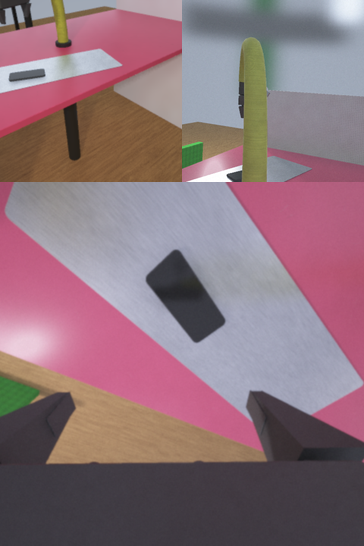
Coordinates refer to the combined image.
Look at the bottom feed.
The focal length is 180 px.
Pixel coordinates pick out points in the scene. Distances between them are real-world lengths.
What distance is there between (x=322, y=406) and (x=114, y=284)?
0.51m

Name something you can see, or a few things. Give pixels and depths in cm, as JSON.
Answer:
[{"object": "phone", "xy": [185, 296], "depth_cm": 28.8}]

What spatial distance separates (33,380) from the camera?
143.7cm

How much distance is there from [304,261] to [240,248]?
10.5 cm

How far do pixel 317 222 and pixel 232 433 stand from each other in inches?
17.21

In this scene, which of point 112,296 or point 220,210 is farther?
point 112,296

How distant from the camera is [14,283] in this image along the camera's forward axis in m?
0.28

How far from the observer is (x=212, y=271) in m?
0.28

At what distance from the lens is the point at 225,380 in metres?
0.38

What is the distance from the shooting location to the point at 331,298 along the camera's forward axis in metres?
0.30

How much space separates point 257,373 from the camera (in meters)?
0.37

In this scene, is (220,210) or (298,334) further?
(298,334)

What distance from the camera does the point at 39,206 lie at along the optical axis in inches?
9.36

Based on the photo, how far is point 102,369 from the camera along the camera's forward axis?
0.36 meters

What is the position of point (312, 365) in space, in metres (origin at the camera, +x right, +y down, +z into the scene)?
(0.264, 0.004, 0.363)

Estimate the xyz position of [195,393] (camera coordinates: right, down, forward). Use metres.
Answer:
(0.031, 0.066, 0.397)

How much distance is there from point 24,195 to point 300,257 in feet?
1.31
